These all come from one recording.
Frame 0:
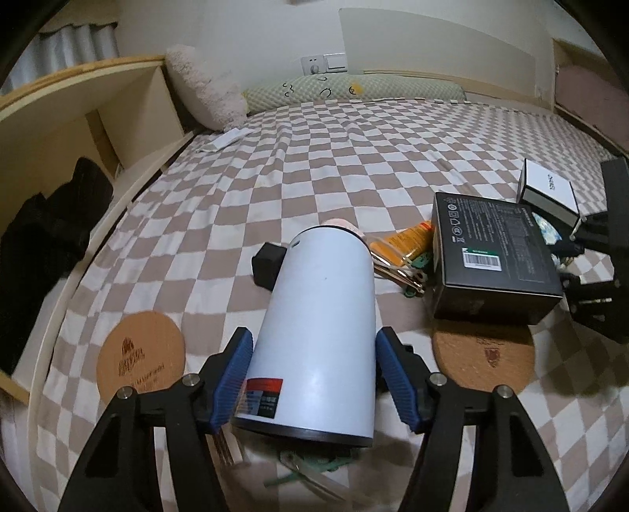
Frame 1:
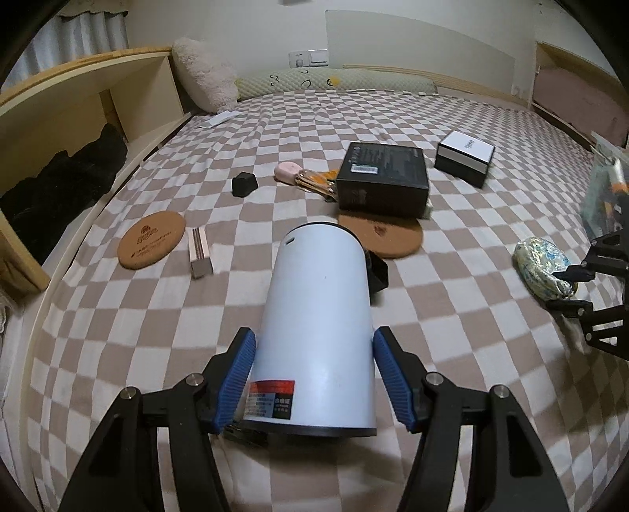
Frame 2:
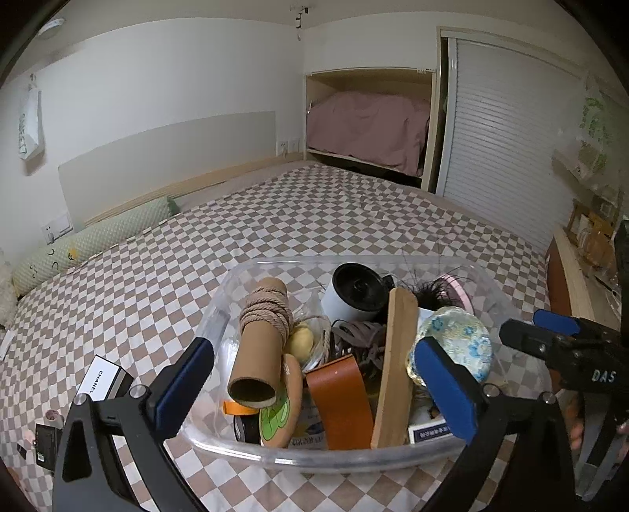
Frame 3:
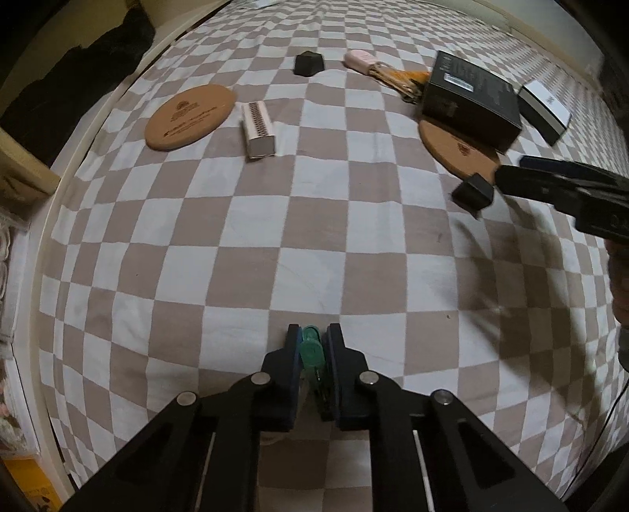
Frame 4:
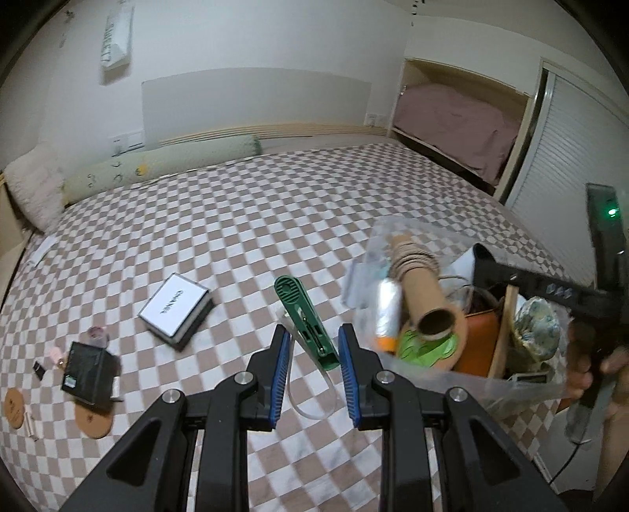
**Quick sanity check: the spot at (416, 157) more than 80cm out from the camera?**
yes

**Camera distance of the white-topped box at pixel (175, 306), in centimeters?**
Somewhere near 36.3cm.

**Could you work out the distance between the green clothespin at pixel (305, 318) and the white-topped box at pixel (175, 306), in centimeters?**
Approximately 33.3cm.

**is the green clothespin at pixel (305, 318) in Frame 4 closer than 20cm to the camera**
yes

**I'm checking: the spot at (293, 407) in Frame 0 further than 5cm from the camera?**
yes

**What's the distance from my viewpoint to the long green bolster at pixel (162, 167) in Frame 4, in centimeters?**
I'd estimate 74.3cm.

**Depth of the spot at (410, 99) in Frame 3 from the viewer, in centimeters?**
About 19.8cm from the camera.

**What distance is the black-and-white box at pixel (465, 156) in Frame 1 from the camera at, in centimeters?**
I'd say 29.4cm.

